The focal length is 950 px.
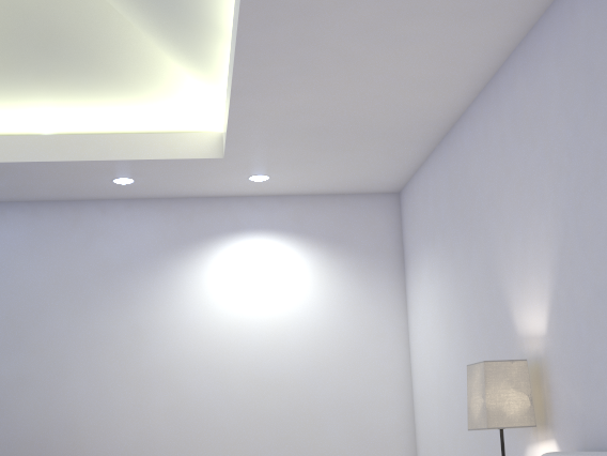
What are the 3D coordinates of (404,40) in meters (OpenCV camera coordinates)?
(0.41, -0.76, 3.97)

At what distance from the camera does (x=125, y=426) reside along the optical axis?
227 inches

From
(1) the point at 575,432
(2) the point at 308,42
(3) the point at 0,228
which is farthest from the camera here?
(3) the point at 0,228

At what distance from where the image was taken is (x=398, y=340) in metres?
6.10

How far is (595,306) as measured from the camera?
3.32m

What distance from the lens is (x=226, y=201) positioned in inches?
243

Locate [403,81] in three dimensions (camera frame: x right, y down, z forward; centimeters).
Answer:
(45, -66, 441)

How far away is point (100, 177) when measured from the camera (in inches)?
221

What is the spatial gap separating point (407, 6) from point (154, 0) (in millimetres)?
1445

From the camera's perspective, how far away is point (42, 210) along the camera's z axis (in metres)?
6.03

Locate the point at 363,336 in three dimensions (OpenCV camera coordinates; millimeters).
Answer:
(390, 700, 6080)

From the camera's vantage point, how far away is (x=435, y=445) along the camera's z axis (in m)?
5.49

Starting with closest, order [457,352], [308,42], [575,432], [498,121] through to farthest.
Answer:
[575,432], [308,42], [498,121], [457,352]

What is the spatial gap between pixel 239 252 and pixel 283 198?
46 cm

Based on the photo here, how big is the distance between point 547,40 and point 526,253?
0.86 meters

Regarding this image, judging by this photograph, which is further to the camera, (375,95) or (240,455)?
(240,455)

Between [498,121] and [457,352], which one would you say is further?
[457,352]

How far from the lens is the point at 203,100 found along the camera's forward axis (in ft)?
17.7

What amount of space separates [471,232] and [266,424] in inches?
77.6

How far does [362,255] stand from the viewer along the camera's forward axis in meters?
6.20

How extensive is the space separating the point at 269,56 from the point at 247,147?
120cm

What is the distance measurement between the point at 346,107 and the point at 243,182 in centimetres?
135

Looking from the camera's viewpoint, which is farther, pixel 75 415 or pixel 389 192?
pixel 389 192
